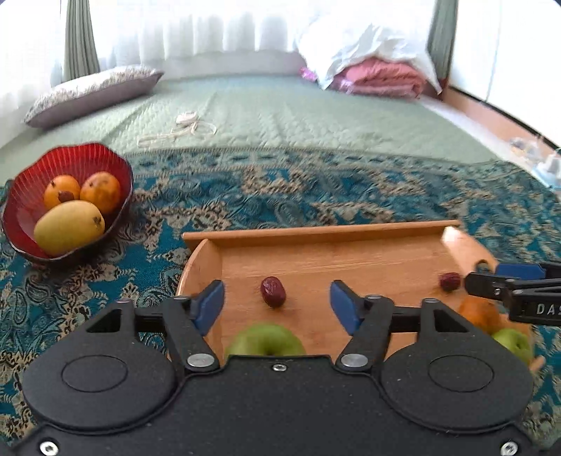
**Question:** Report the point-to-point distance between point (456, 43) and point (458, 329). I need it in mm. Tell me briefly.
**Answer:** About 1832 millimeters.

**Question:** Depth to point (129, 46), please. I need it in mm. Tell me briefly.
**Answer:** It's about 1069 millimeters away.

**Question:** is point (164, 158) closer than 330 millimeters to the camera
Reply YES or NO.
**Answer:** NO

